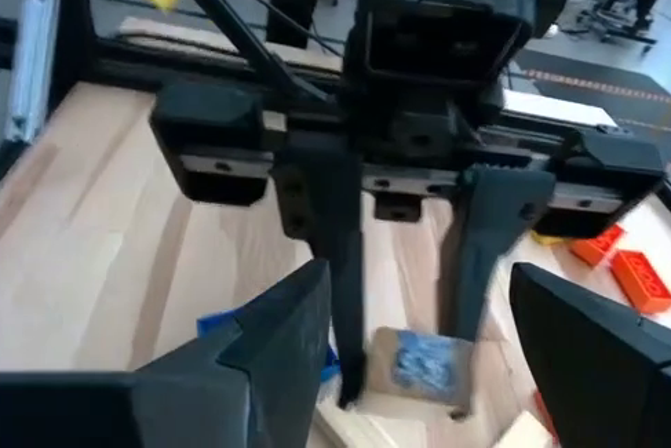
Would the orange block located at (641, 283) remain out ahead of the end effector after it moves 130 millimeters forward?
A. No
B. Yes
B. Yes
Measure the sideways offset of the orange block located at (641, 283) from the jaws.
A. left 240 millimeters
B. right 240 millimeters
B. right 240 millimeters
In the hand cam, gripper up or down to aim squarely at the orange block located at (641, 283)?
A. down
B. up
A. down
